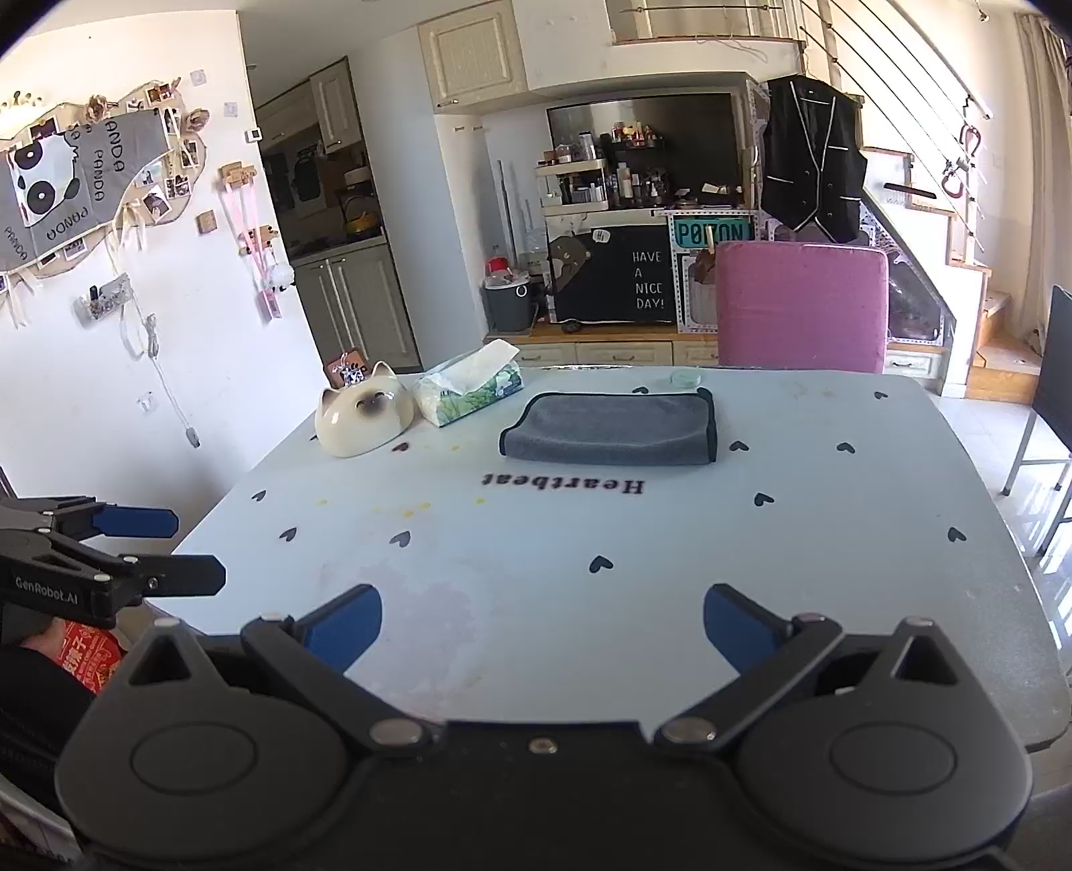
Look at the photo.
> In image coordinates, is the grey towel located at [560, 427] located right or left of the cream cat-shaped ceramic located at [359, 419]?
right
> In camera-relative terms, what left/right, up/down and forward/back movement carries the tissue pack located at [478, 379] to the position of the grey towel located at [560, 427]? Answer in meters.
right: 0.135 m, down: 0.087 m and back: 0.083 m
